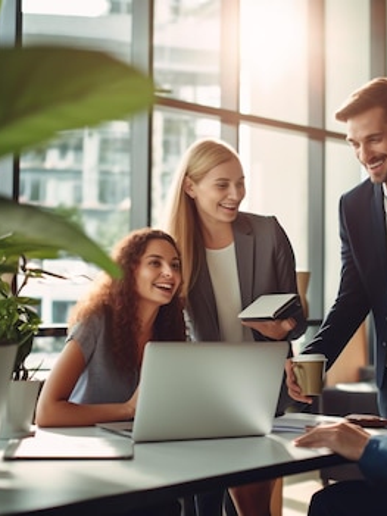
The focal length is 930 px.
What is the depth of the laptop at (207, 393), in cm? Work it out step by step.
Edges: (137, 389), (281, 389)
Real span ≈ 29.6 cm
Span in pixels = 281 - 137 = 144 px
Depth = focal length · real span / span in pixels = 930 · 29.6 / 144 = 191.2 cm
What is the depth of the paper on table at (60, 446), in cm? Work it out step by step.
Edges: (6, 446), (133, 446)
Real span ≈ 24.4 cm
Span in pixels = 133 - 6 = 127 px
Depth = focal length · real span / span in pixels = 930 · 24.4 / 127 = 178.7 cm
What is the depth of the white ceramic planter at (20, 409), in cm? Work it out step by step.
Edges: (25, 380), (14, 438)
Real span ≈ 12.5 cm
Span in pixels = √((25 - 14)² + (438 - 380)²) = 59 px
Depth = focal length · real span / span in pixels = 930 · 12.5 / 59 = 197.0 cm
